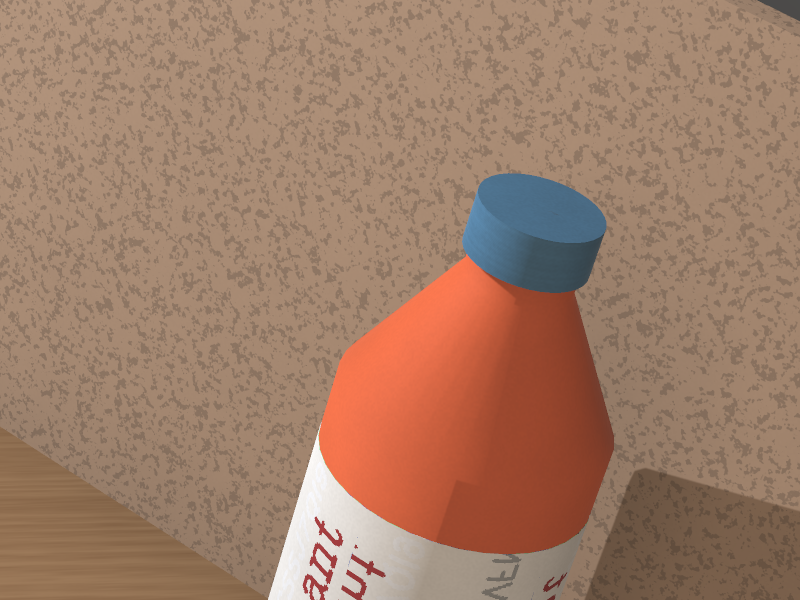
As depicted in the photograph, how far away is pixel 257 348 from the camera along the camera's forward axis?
72.7cm

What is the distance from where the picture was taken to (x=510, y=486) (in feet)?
1.966

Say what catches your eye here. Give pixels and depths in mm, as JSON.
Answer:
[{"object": "bottle", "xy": [464, 423], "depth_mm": 598}]

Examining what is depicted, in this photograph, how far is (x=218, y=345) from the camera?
0.734m

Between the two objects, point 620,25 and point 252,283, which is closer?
point 620,25

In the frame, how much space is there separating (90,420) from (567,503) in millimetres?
203

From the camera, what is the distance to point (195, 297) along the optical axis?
2.407 ft

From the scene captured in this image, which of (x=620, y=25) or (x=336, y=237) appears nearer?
(x=620, y=25)

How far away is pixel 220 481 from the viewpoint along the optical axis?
2.455ft

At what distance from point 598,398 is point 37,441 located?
224mm

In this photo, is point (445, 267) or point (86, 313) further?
point (86, 313)

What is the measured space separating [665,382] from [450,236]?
6.7 centimetres

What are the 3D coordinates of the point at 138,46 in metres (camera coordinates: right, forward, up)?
(-0.070, 0.718, 0.068)

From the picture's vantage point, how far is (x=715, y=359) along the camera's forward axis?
0.650 metres

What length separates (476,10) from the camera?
65.7cm

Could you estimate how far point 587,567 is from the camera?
27.12 inches

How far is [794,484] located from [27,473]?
0.237 metres

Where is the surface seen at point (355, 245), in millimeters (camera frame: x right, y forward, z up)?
(-12, 699, 14)
